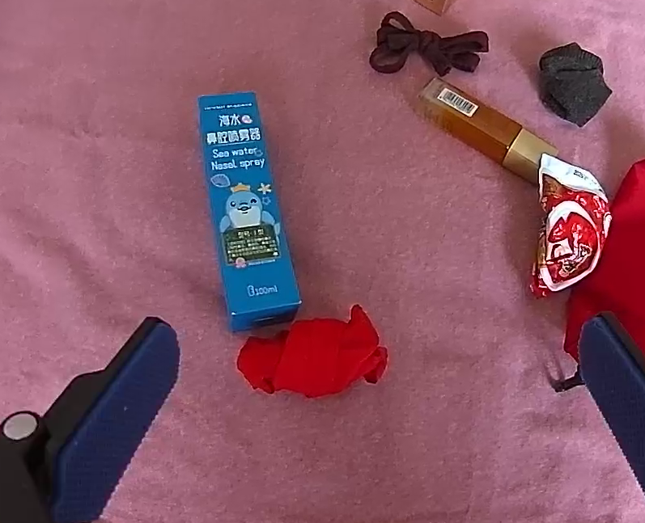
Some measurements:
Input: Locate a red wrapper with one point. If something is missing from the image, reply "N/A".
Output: column 314, row 358
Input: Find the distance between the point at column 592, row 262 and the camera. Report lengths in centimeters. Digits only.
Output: 32.4
